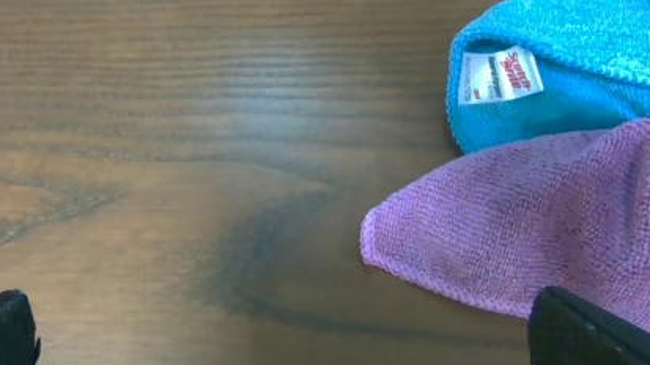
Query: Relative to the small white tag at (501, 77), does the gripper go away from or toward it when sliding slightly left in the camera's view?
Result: away from
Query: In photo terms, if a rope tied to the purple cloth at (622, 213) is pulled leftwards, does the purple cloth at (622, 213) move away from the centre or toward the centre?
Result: toward the centre
